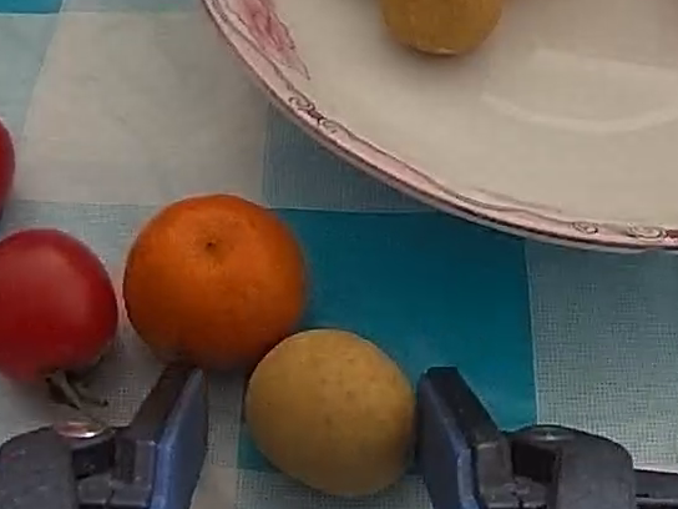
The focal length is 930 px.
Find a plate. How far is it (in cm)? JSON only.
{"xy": [561, 167], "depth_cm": 18.9}
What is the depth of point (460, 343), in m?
0.176
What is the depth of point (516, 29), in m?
0.213
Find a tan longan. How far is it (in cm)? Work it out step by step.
Pixel: (330, 411)
Endpoints: (320, 493), (339, 329)
Size in the image = √((339 − 320)² + (493 − 329)²) = 165 px
Real size ≈ 2.8 cm
Depth = focal length × real size ÷ size in the image = 930 × 2.8 ÷ 165 = 15.8 cm
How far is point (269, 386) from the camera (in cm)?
15.3
